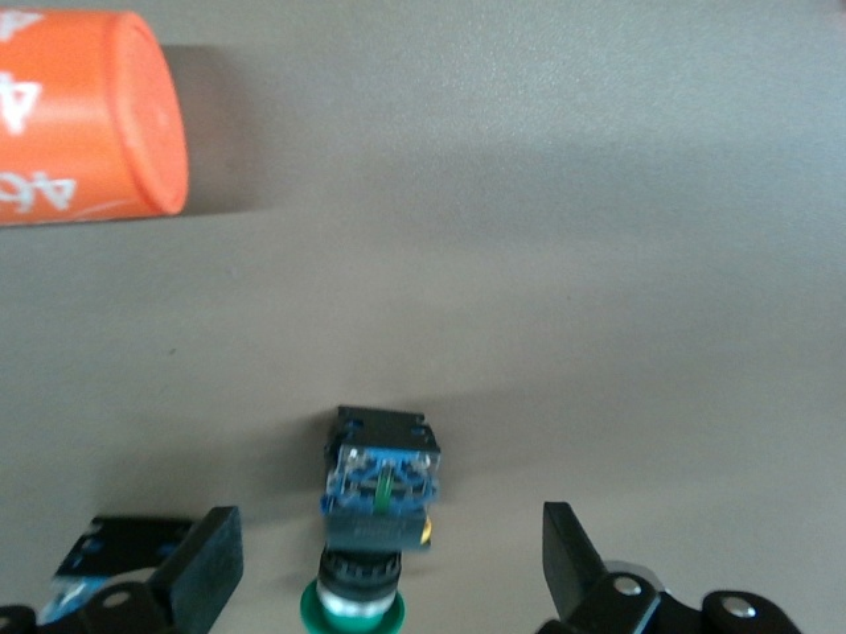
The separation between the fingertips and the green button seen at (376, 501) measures 8 mm.
